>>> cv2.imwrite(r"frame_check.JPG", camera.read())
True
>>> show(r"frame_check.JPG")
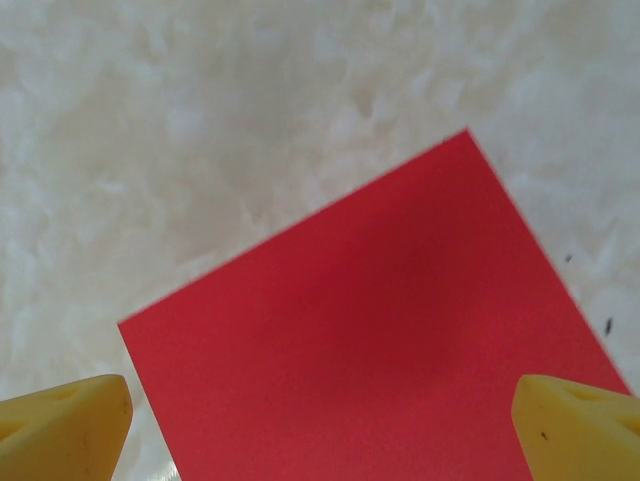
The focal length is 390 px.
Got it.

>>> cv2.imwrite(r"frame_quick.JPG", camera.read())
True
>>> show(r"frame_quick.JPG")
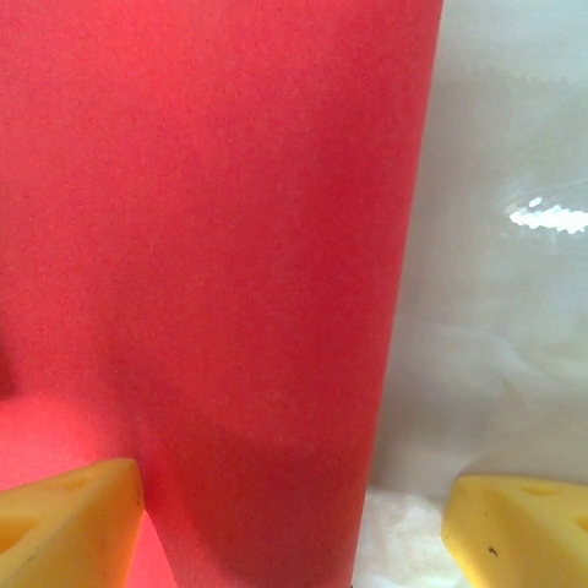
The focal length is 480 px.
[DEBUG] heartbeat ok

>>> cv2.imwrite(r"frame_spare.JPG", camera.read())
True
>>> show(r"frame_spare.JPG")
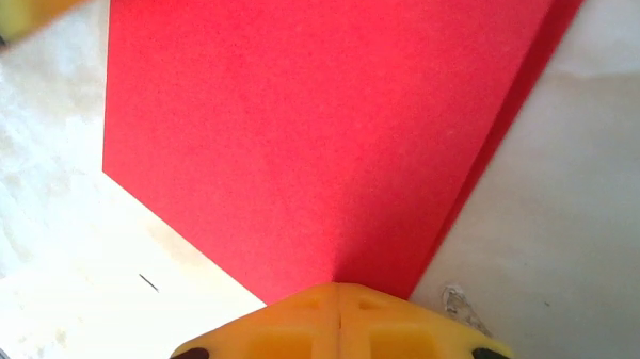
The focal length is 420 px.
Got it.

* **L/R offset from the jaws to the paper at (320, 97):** 0.4 cm to the left
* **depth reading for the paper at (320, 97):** 7.7 cm
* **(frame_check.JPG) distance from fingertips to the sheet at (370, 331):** 8.2 cm
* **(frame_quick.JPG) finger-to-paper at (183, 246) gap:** 5.2 cm
